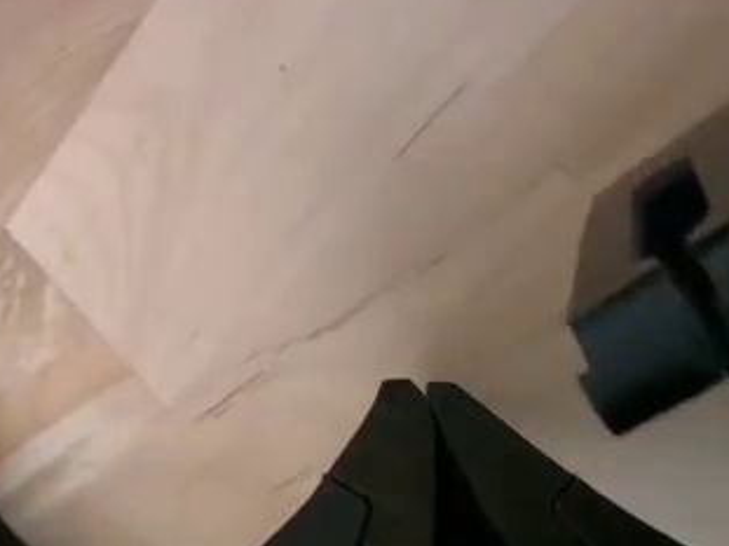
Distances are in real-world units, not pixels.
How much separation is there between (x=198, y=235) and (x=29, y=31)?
0.136 ft

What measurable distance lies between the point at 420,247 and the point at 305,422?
36 millimetres

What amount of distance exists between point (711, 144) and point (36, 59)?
0.099 metres

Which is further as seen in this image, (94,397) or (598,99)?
(94,397)

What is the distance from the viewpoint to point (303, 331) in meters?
0.118

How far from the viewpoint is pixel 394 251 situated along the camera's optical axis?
4.30 inches

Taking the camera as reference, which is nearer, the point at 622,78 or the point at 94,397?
the point at 622,78

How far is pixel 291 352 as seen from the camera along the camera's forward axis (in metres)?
0.120

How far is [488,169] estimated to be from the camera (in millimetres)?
101

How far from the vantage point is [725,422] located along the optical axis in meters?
0.101

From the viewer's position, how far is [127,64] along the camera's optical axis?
11.5cm

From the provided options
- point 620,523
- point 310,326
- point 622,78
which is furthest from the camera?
point 310,326

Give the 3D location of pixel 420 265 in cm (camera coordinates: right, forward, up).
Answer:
(0.8, 10.8, 0.1)

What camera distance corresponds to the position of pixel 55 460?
0.144 meters

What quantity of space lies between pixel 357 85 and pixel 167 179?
35 mm

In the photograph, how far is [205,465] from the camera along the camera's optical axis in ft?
0.434

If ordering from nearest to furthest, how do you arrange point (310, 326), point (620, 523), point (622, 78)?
1. point (620, 523)
2. point (622, 78)
3. point (310, 326)

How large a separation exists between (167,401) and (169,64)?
0.057 m

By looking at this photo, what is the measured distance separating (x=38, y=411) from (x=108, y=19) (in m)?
0.074

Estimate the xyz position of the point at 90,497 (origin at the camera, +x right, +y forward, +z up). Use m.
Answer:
(-0.053, 0.144, -0.043)

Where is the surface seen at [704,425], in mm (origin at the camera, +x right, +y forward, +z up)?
(46, 102, -21)

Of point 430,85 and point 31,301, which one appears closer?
point 430,85

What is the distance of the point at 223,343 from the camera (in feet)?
0.405
